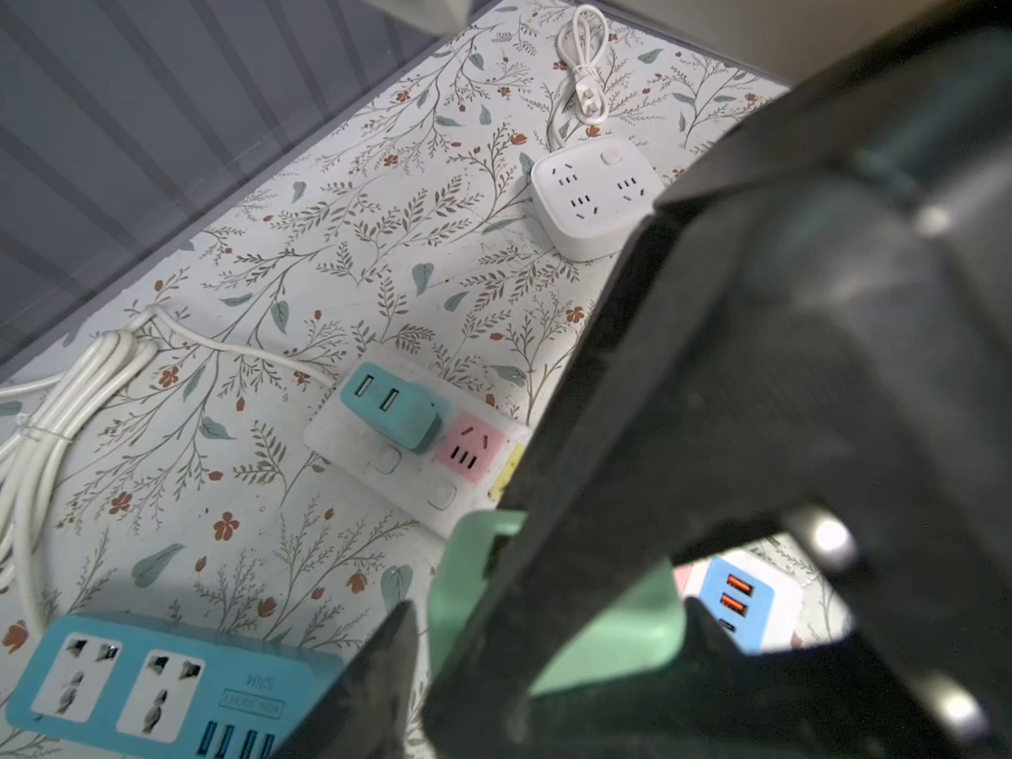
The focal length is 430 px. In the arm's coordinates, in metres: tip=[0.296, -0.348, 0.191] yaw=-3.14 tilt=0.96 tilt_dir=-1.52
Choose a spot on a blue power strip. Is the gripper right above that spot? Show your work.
Blue power strip: pixel (733, 593)
Where the gripper would land: (565, 624)
Gap right in the image ≈ 0.090 m
Gap up in the image ≈ 0.012 m
Image right, in the arm's axes = (cos(yaw), sin(yaw)) = (cos(-3.14), sin(-3.14)) = (-1.000, -0.002)
Image up, in the arm's axes = (-sin(yaw), cos(yaw)) = (0.002, -1.000)
Move = gap right × image right + gap up × image up = 0.090 × (-1.000, -0.002) + 0.012 × (0.002, -1.000) = (-0.090, -0.012) m
New position = tip + move = (0.296, -0.348) + (-0.090, -0.012) = (0.206, -0.360) m
Distance to move = √((-0.090)² + (-0.012)²) = 0.091 m
Lined up (within 0.02 m)? 0.091 ≥ 0.02, so no
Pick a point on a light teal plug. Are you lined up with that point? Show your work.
Light teal plug: pixel (653, 633)
Where the gripper would land: (565, 624)
Gap right in the image ≈ 0.019 m
Gap up in the image ≈ -0.001 m
Image right, in the arm's axes = (cos(yaw), sin(yaw)) = (cos(-3.14), sin(-3.14)) = (-1.000, -0.002)
Image up, in the arm's axes = (-sin(yaw), cos(yaw)) = (0.002, -1.000)
Move = gap right × image right + gap up × image up = 0.019 × (-1.000, -0.002) + (-0.001) × (0.002, -1.000) = (-0.019, 0.001) m
New position = tip + move = (0.296, -0.348) + (-0.019, 0.001) = (0.277, -0.347) m
Distance to move = √((-0.019)² + 0.001²) = 0.019 m
Lined up (within 0.02 m)? 0.019 < 0.02, so yes
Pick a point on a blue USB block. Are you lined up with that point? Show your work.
Blue USB block: pixel (396, 406)
Where the gripper would land: (565, 624)
Gap right in the image ≈ -0.085 m
Gap up in the image ≈ 0.096 m
Image right, in the arm's axes = (cos(yaw), sin(yaw)) = (cos(-3.14), sin(-3.14)) = (-1.000, -0.002)
Image up, in the arm's axes = (-sin(yaw), cos(yaw)) = (0.002, -1.000)
Move = gap right × image right + gap up × image up = -0.085 × (-1.000, -0.002) + 0.096 × (0.002, -1.000) = (0.085, -0.096) m
New position = tip + move = (0.296, -0.348) + (0.085, -0.096) = (0.381, -0.444) m
Distance to move = √(0.085² + (-0.096)²) = 0.128 m
Lined up (within 0.02 m)? 0.128 ≥ 0.02, so no
